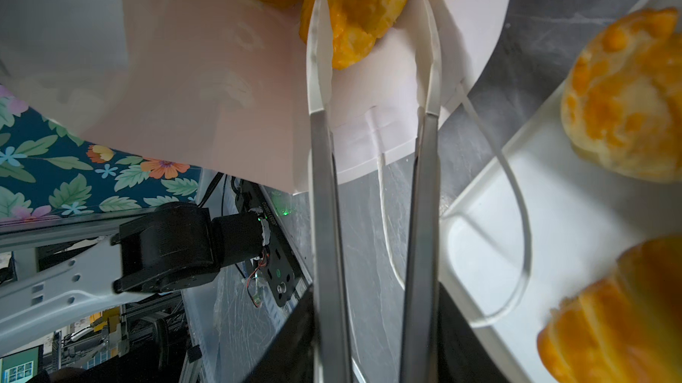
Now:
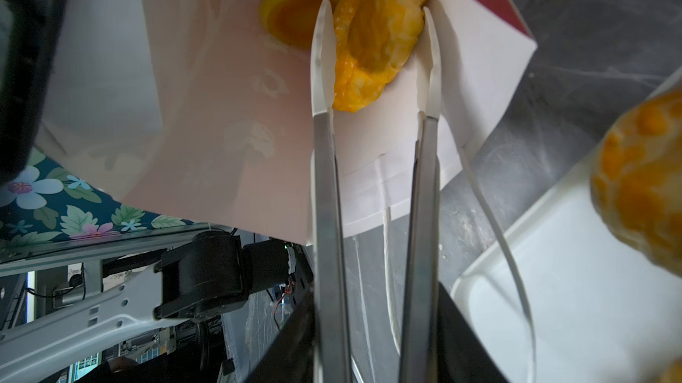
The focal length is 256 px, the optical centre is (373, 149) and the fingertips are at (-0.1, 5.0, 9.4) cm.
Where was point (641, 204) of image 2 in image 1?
[603, 113]
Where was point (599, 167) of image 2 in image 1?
[570, 86]
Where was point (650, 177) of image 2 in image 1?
[611, 89]
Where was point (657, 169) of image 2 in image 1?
[617, 81]
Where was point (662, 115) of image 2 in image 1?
[623, 32]
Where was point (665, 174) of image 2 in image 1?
[624, 85]
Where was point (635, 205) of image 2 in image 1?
[599, 115]
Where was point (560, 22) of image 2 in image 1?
out of view
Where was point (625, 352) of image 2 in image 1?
[580, 261]
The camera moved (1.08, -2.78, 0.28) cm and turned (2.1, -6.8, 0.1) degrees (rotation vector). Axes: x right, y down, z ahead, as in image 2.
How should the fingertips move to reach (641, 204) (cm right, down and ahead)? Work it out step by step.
In image 1: (603, 113)
Lens distortion: small
With the camera's turn undone = (603, 113) rotated by (-2.1, 6.8, -0.1) degrees = (663, 118)
Parallax in y = 118 - 204 = -86 px
Pixels from centre = 118 - 149 = -31 px
Depth = (focal length * move down - pixels from centre * move ahead) / parallax = (256 * (-2.78) - (-31) * 0.28) / (-86) = (-711.68 - (-8.68)) / (-86) = -703 / (-86) = 8.2 cm
Right of the camera = (x - centre x) * depth / focal length = (641 - 373) * 8.2 / 256 = 8.6 cm
Down from the camera = (y - centre y) * depth / focal length = (204 - 149) * 8.2 / 256 = 1.8 cm
Offset = (right, down, depth) - fingertips = (8.6, 1.8, 8.2) - (-0.1, 5.0, 9.4) = (8.7, -3.2, -1.2) cm
Between the fingers? no
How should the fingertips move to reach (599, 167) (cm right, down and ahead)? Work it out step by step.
In image 1: (570, 86)
Lens distortion: small
With the camera's turn undone = (570, 86) rotated by (-2.1, 6.8, -0.1) degrees = (621, 89)
Parallax in y = 89 - 167 = -78 px
Pixels from centre = 89 - 149 = -60 px
Depth = (focal length * move down - pixels from centre * move ahead) / parallax = (256 * (-2.78) - (-60) * 0.28) / (-78) = (-711.68 - (-16.8)) / (-78) = -694.88 / (-78) = 8.9 cm
Right of the camera = (x - centre x) * depth / focal length = (599 - 373) * 8.9 / 256 = 7.9 cm
Down from the camera = (y - centre y) * depth / focal length = (167 - 149) * 8.9 / 256 = 0.6 cm
Offset = (right, down, depth) - fingertips = (7.9, 0.6, 8.9) - (-0.1, 5.0, 9.4) = (8.0, -4.4, -0.5) cm
Between the fingers? no
